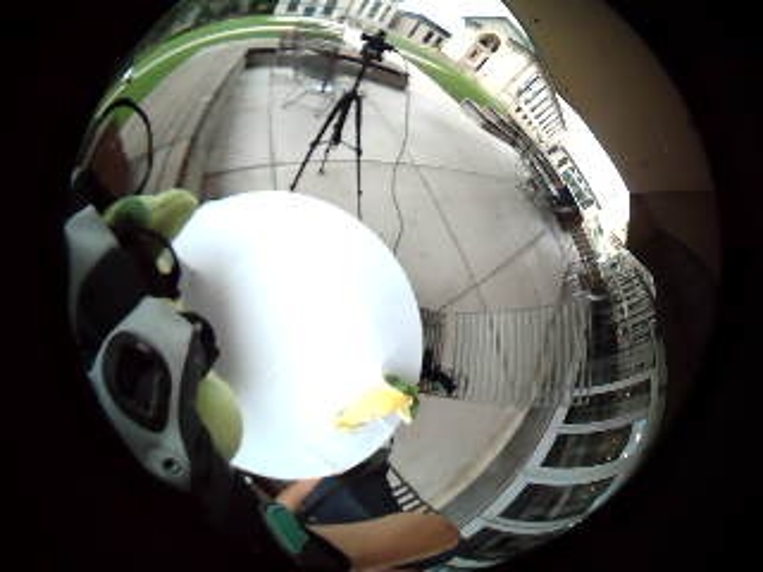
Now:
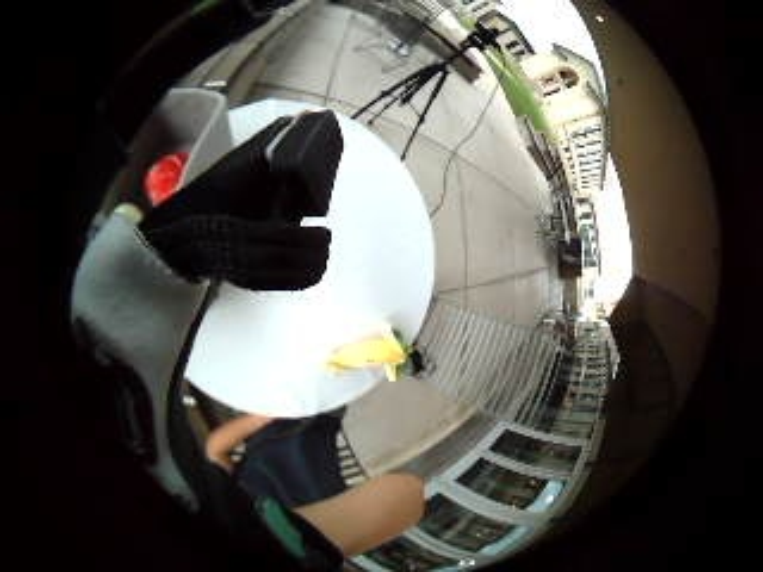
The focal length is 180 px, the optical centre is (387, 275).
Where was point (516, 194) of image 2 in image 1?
[488, 174]
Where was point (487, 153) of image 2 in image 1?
[445, 150]
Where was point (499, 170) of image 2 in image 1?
[462, 160]
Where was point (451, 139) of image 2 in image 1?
[405, 152]
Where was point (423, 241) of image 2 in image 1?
[393, 276]
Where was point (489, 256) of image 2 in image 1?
[487, 245]
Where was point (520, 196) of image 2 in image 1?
[493, 174]
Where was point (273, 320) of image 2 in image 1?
[276, 399]
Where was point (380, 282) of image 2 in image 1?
[362, 334]
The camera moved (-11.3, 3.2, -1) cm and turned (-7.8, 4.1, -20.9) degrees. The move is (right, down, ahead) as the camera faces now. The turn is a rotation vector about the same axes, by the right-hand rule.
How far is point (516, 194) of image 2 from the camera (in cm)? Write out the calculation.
Same point in image 1: (488, 174)
Lens distortion: too large to triangulate
Depth by eye ≈ 256.8 cm
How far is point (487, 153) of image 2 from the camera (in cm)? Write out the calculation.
Same point in image 1: (445, 150)
Lens distortion: too large to triangulate
Depth by eye ≈ 218.4 cm
